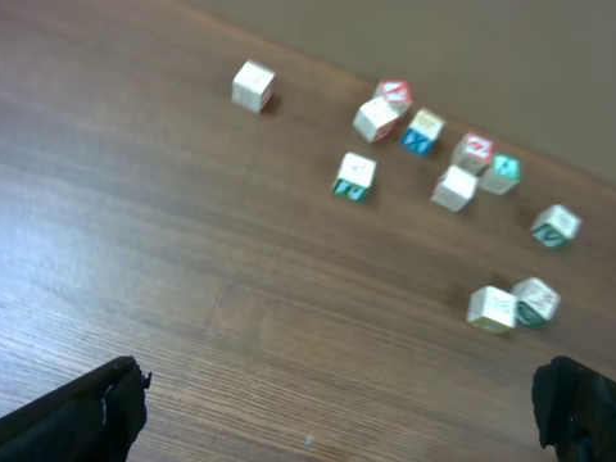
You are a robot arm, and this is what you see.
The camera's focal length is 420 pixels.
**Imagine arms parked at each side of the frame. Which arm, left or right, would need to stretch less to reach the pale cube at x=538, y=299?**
Right.

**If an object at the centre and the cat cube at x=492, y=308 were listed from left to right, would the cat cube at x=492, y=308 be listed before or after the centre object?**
After.

